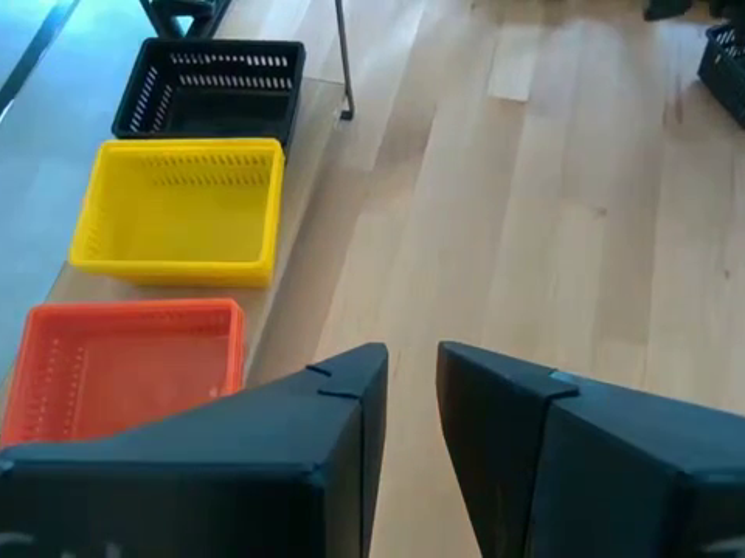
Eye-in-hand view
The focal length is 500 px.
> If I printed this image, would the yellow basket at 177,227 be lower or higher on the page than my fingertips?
The yellow basket at 177,227 is higher in the image.
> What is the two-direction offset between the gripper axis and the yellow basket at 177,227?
It's 17.9 cm left and 4.9 cm down.
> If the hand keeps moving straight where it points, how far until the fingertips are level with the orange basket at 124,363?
The orange basket at 124,363 is 25.5 cm ahead.
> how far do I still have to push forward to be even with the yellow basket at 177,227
33.9 cm.
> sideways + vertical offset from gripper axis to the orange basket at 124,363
Shift 20.3 cm left and 13.9 cm down.
